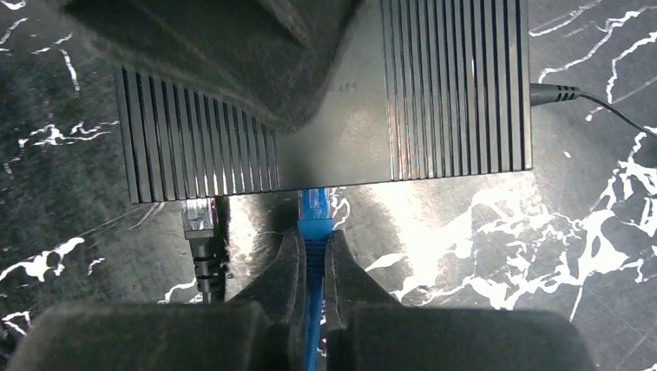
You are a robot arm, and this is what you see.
lens-to-point at (x=518, y=64) distance:
13.0 cm.
distance camera to the point at (x=468, y=137):
13.3 cm.
the point at (x=559, y=215) depth value:
16.2 cm.
